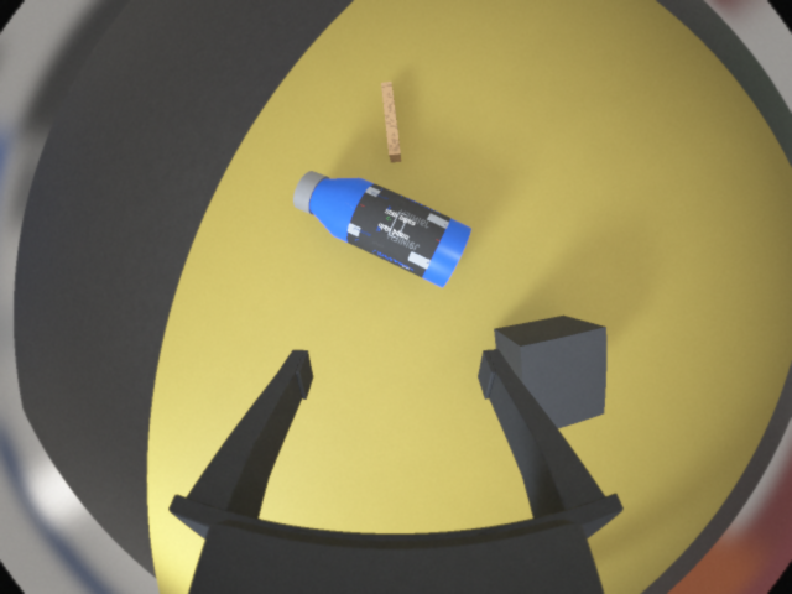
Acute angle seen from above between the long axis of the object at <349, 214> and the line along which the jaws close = 26°
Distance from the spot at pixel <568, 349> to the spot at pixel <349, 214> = 6.2 inches
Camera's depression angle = 85°
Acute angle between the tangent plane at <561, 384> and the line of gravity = 90°
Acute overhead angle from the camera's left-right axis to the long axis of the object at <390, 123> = 84°
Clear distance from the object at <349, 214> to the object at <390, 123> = 1.1 inches
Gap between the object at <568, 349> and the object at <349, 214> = 2.1 inches
